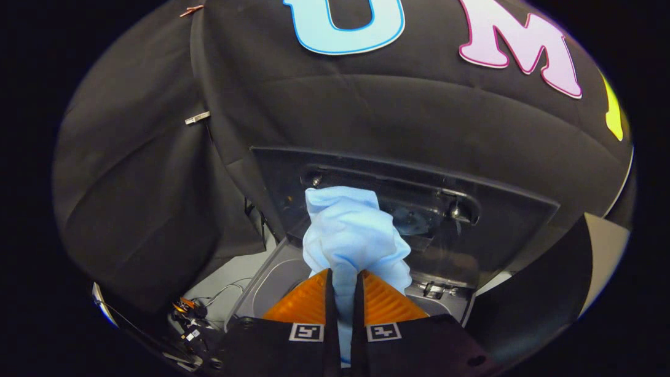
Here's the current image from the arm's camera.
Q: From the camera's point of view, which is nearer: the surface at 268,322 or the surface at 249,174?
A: the surface at 268,322
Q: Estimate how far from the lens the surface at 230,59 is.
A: 491 mm
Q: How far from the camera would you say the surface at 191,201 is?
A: 759 mm
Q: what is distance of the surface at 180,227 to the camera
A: 741 mm
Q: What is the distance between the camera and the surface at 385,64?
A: 360 mm
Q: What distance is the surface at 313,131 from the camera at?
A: 578 mm
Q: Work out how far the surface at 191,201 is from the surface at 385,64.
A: 953 mm
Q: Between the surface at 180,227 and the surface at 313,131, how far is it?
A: 813 mm
